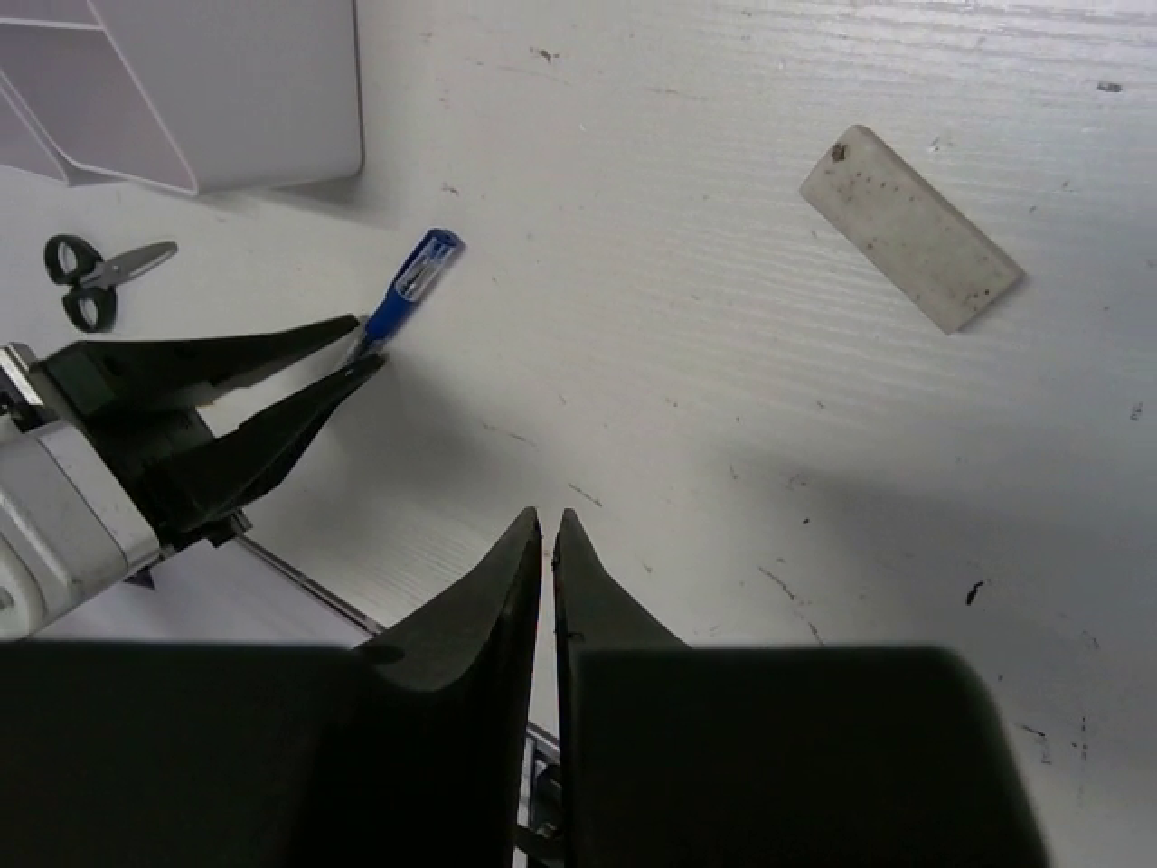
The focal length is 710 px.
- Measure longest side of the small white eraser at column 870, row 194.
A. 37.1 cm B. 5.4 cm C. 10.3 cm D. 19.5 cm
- B
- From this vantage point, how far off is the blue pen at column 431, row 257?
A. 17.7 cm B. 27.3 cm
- B
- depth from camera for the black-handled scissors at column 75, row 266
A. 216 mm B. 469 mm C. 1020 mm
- B
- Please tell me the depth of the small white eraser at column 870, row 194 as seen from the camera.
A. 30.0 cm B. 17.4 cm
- B
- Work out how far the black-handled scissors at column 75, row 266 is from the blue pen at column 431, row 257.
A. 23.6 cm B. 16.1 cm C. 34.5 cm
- C
